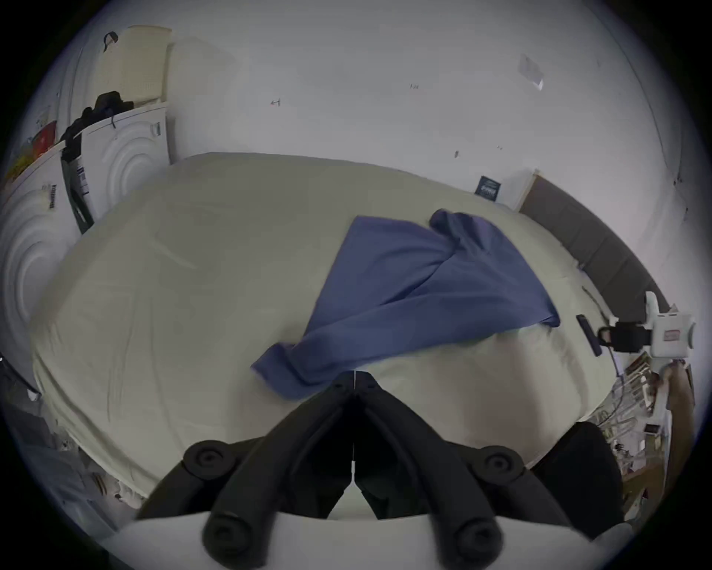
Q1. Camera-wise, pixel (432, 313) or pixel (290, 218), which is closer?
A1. pixel (432, 313)

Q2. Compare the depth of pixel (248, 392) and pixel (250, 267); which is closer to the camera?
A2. pixel (248, 392)

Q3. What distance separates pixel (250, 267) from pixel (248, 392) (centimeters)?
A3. roughly 18.2 centimetres

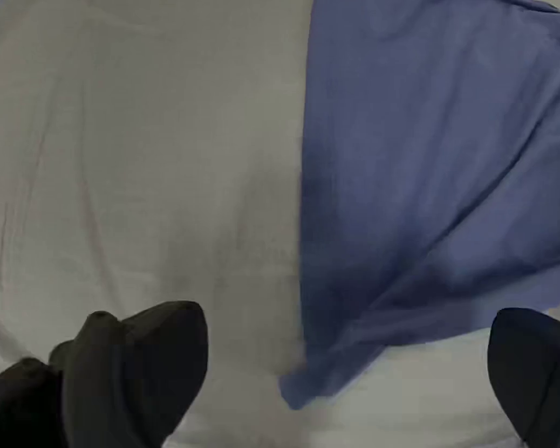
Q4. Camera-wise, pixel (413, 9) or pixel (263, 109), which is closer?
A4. pixel (263, 109)

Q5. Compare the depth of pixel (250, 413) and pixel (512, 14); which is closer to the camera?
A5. pixel (250, 413)

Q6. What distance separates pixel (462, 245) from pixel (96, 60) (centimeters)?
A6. roughly 34.7 centimetres

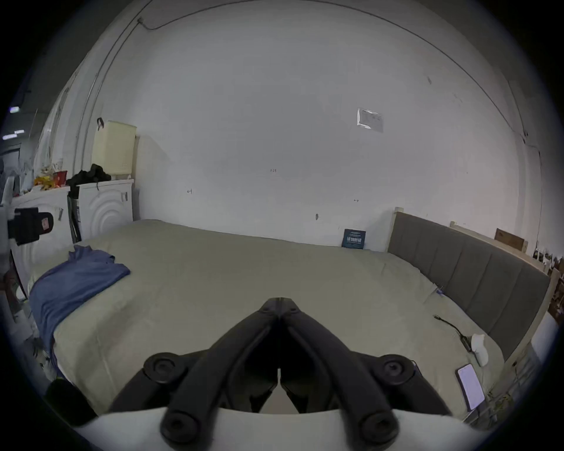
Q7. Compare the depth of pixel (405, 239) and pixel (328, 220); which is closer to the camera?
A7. pixel (405, 239)

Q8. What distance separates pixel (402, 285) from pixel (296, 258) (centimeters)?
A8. roughly 53.5 centimetres

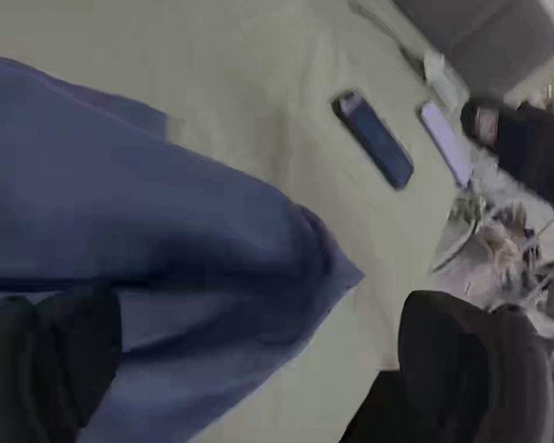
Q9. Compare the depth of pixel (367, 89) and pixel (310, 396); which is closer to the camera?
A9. pixel (310, 396)

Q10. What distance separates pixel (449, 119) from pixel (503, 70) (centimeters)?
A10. roughly 20.7 centimetres

